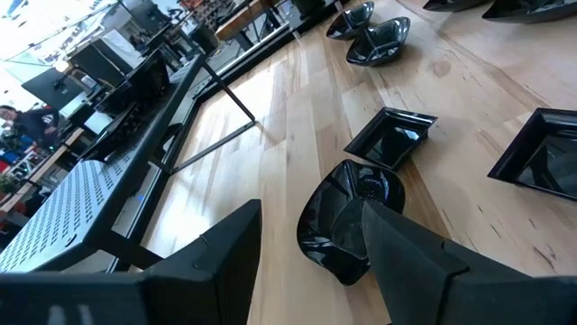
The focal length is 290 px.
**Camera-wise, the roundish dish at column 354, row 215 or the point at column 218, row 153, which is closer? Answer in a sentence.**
In the comparison between the roundish dish at column 354, row 215 and the point at column 218, row 153, the closer to the camera is the roundish dish at column 354, row 215.

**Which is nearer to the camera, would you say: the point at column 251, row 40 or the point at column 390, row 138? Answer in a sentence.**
Of the point at column 251, row 40 and the point at column 390, row 138, the camera is closer to the point at column 390, row 138.

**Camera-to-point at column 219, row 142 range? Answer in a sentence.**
Seen from the camera, the point at column 219, row 142 lies at a depth of 0.545 meters.

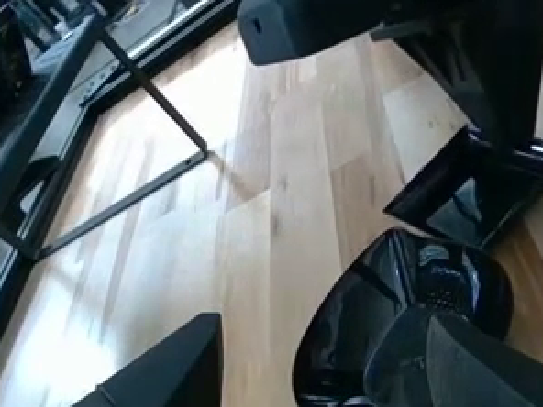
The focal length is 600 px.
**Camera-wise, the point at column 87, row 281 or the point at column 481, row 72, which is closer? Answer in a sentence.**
In the comparison between the point at column 87, row 281 and the point at column 481, row 72, the closer to the camera is the point at column 481, row 72.

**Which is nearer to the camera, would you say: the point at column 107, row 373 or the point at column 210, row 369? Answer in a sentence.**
Of the point at column 107, row 373 and the point at column 210, row 369, the camera is closer to the point at column 210, row 369.

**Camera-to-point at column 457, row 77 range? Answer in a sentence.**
Seen from the camera, the point at column 457, row 77 lies at a depth of 0.259 meters.

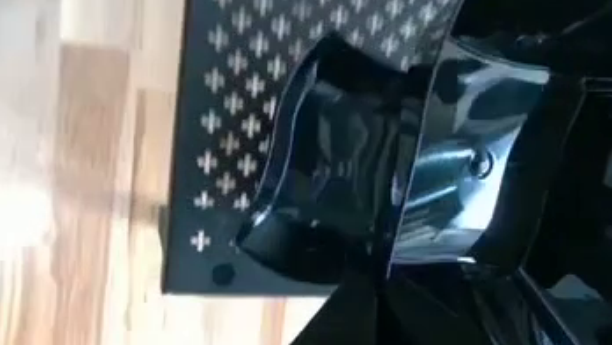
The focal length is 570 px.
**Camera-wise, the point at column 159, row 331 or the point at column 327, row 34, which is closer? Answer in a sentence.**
In the comparison between the point at column 159, row 331 and the point at column 327, row 34, the closer to the camera is the point at column 327, row 34.

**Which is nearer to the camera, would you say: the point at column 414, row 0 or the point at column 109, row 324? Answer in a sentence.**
Of the point at column 414, row 0 and the point at column 109, row 324, the camera is closer to the point at column 414, row 0.

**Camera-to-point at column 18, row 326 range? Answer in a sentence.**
Seen from the camera, the point at column 18, row 326 lies at a depth of 0.345 meters.

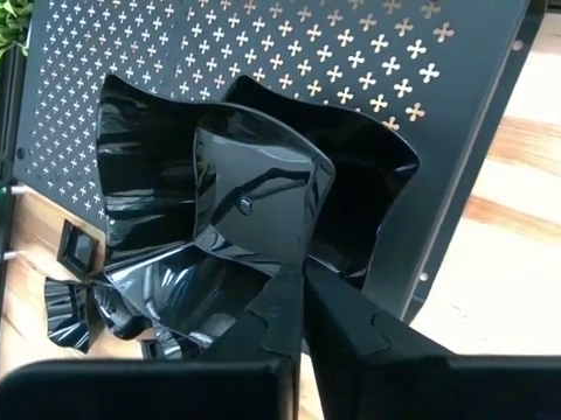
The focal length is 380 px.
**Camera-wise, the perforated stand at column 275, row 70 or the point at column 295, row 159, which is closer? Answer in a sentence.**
In the comparison between the perforated stand at column 275, row 70 and the point at column 295, row 159, the closer to the camera is the point at column 295, row 159.

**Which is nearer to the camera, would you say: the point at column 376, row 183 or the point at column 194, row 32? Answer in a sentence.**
Of the point at column 376, row 183 and the point at column 194, row 32, the camera is closer to the point at column 376, row 183.

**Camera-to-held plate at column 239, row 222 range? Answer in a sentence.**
Seen from the camera, the held plate at column 239, row 222 lies at a depth of 0.141 meters.

